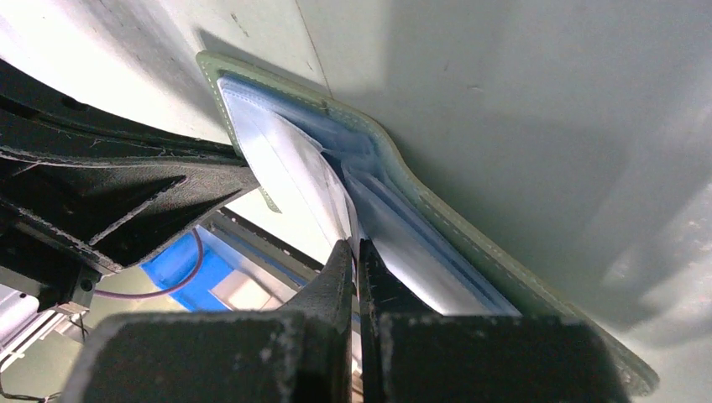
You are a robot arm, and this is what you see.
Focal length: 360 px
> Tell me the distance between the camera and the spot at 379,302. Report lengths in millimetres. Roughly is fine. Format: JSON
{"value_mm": 83}
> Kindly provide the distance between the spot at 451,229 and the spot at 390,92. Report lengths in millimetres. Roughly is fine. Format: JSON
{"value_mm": 43}
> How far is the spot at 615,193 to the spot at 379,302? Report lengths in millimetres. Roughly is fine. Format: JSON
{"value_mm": 54}
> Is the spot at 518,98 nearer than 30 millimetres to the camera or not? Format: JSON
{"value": false}
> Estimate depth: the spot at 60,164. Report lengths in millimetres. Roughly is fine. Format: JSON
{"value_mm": 130}
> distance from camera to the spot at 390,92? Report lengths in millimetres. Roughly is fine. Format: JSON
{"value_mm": 90}
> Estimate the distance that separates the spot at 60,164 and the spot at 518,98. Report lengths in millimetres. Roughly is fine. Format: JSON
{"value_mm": 152}
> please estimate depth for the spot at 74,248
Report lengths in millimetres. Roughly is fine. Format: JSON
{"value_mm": 153}
